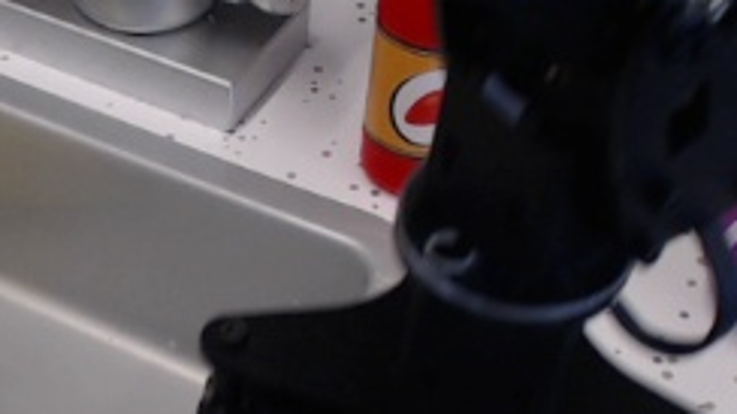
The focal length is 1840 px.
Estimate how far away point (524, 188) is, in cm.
28.2
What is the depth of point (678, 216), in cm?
28.7
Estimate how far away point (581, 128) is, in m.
0.272
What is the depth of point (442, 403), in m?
0.327
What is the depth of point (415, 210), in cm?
30.7
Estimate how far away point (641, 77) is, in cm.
25.1
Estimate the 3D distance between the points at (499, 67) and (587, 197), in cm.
2.4
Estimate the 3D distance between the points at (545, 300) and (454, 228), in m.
0.020
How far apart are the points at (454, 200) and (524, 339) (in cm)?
2.8
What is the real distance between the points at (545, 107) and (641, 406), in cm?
8.7
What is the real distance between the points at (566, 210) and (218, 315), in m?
0.086
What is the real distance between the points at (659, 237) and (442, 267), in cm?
3.5
